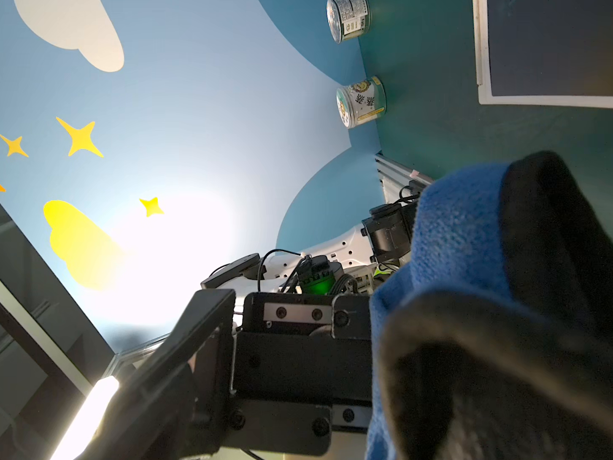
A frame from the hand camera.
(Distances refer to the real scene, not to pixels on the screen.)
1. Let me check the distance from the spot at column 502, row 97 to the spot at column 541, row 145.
~0.062 m
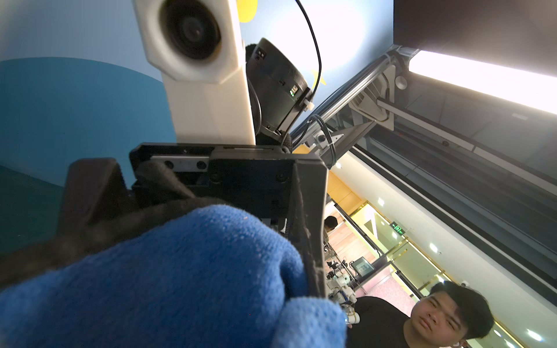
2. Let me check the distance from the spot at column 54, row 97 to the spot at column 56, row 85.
~0.021 m
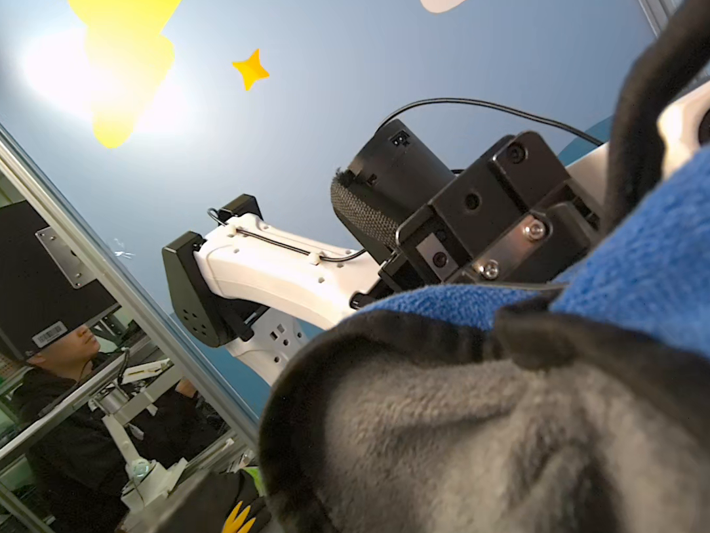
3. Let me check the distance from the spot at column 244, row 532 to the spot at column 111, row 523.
~0.849 m
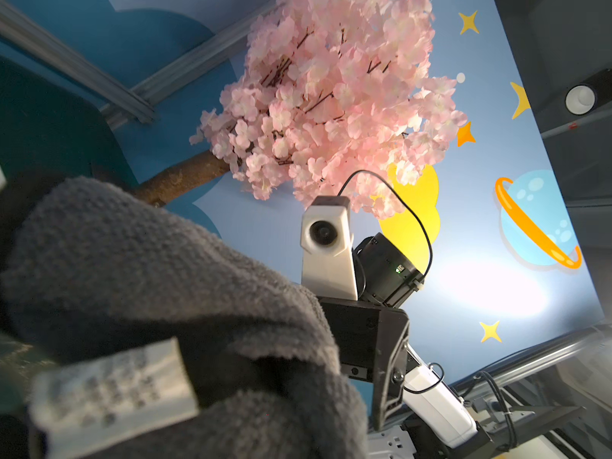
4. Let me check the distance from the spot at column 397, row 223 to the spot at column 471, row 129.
~0.263 m
